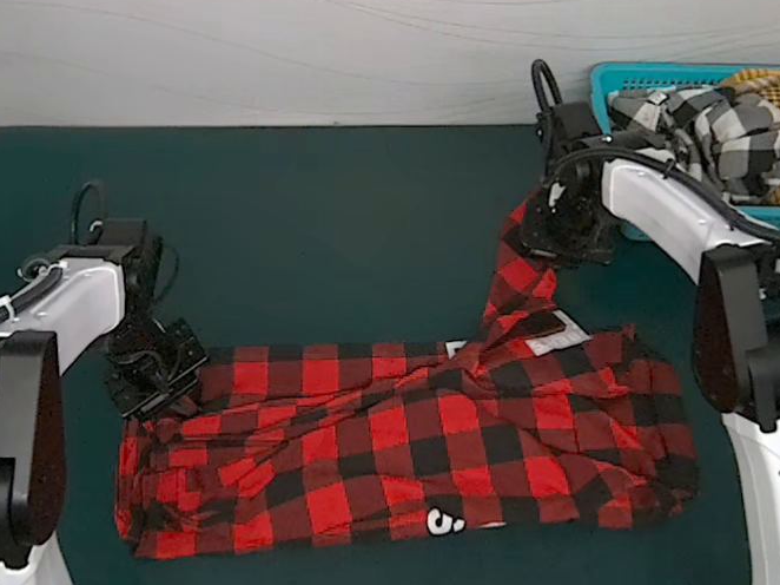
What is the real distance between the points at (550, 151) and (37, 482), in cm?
61.0
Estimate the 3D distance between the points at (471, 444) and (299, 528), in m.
0.197
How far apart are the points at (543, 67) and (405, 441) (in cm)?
44.2
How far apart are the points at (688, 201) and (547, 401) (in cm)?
33.2
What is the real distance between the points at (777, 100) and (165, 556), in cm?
91.4
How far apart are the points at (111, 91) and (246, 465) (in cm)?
60.4
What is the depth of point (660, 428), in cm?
93.2
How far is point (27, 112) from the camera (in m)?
1.257
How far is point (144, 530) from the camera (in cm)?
85.6
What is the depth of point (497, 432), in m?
0.908
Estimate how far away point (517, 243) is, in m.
0.981
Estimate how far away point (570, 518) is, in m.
0.860
